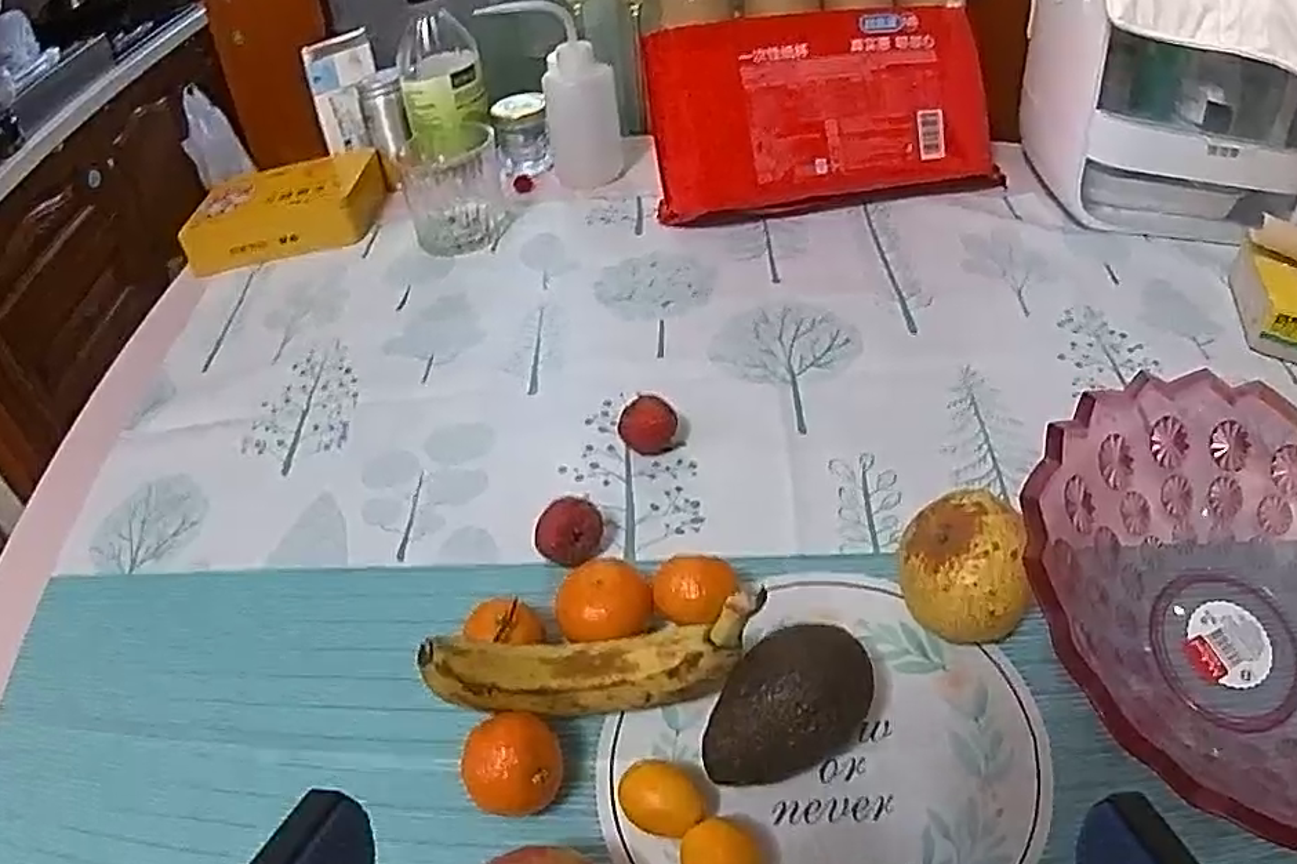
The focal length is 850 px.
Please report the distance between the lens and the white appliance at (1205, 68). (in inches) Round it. 19 in
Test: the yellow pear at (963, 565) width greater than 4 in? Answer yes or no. no
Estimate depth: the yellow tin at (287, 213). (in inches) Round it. 25 in
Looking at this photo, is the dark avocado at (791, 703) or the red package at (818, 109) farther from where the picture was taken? the red package
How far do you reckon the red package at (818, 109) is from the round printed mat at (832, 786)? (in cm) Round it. 49 cm
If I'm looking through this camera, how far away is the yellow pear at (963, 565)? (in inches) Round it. 14 in
